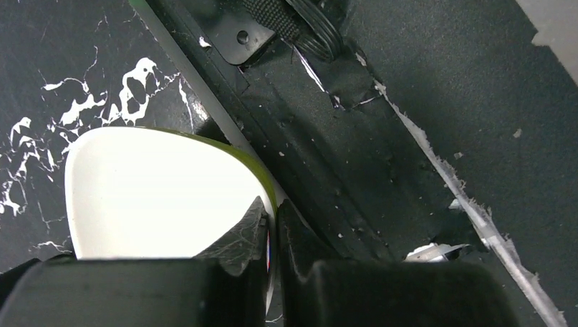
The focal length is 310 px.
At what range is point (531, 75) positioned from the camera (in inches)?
4.79

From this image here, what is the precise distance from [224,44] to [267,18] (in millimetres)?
32

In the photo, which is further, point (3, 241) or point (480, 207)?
point (3, 241)

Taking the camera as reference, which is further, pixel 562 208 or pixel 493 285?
pixel 562 208

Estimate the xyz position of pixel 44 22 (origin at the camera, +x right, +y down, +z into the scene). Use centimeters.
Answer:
(-15.9, -9.1, 19.4)

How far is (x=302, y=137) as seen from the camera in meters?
0.16

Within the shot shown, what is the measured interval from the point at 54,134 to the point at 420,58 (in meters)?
0.24

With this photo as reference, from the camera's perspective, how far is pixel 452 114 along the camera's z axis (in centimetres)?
13.3

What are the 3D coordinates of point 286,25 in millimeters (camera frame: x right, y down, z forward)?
(-1, -59, 132)

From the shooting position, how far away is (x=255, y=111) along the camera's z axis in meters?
0.17

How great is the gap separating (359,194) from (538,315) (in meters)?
0.10

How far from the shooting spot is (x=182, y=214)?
0.15m

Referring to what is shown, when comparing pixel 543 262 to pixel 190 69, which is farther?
pixel 190 69

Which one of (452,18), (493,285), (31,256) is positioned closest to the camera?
(493,285)

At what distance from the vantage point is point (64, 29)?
19.0cm

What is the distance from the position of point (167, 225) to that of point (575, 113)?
0.18m

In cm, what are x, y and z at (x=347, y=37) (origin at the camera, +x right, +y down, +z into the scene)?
(2.6, -5.6, 13.9)

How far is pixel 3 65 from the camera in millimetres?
215

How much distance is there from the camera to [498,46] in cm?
12.3

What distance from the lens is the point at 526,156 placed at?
0.421 ft

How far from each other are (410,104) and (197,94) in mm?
111

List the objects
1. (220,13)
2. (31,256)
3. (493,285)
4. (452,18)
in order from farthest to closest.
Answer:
(31,256), (220,13), (452,18), (493,285)

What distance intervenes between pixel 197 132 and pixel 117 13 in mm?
83
